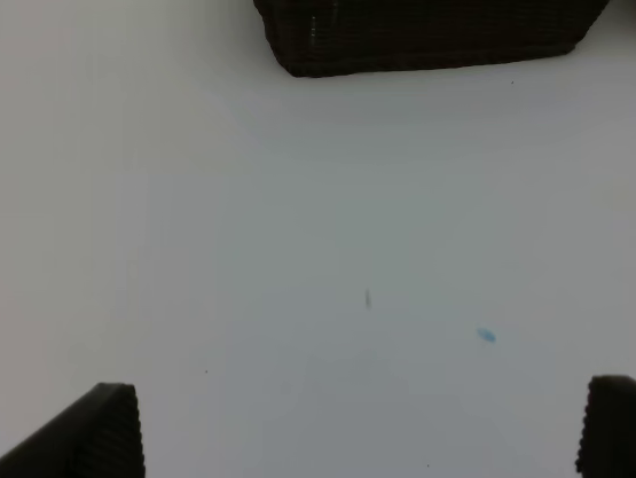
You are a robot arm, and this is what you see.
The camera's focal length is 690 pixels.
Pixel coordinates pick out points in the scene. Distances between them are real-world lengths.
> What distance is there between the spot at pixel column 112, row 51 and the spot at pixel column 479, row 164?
29.5 cm
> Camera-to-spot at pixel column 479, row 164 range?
48.4 cm
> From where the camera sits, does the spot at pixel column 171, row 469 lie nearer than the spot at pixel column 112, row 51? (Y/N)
Y
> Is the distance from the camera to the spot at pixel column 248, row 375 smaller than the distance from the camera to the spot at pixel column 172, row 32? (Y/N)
Y
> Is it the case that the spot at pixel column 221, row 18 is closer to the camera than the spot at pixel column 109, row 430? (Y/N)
N
